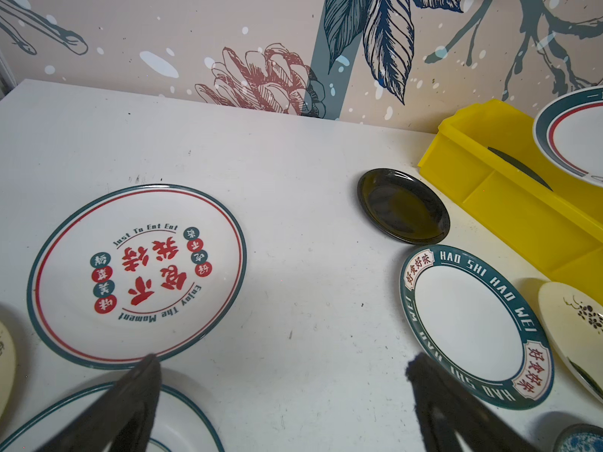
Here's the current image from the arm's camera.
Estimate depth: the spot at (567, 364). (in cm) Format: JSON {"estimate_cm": 30.8}
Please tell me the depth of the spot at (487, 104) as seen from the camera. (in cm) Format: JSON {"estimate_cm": 54.1}
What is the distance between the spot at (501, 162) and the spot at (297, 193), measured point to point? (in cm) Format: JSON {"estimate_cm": 30.0}
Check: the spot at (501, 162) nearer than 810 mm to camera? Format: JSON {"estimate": true}
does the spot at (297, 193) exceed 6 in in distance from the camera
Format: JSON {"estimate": true}
